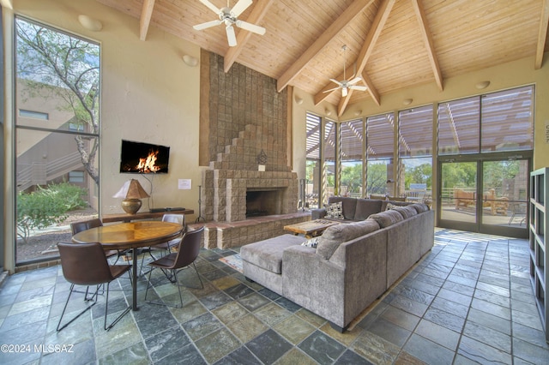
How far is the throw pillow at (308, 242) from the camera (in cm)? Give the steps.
Opposite edges: (301, 244), (318, 240)
Real span ≈ 19.9 cm
Span in pixels = √((318 - 301)² + (244 - 240)²) = 17 px
Focal length ≈ 220 px
Distance = focal length · real span / span in pixels = 220 · 19.9 / 17 = 257.5 cm
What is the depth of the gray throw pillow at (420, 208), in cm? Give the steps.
Opposite edges: (409, 204), (429, 210)
Real span ≈ 36.0 cm
Span in pixels = √((429 - 409)² + (210 - 204)²) = 21 px
Distance = focal length · real span / span in pixels = 220 · 36.0 / 21 = 377.1 cm
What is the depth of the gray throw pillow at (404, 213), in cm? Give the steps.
Opposite edges: (390, 210), (415, 208)
Real span ≈ 36.7 cm
Span in pixels = √((415 - 390)² + (210 - 208)²) = 25 px
Distance = focal length · real span / span in pixels = 220 · 36.7 / 25 = 323.0 cm
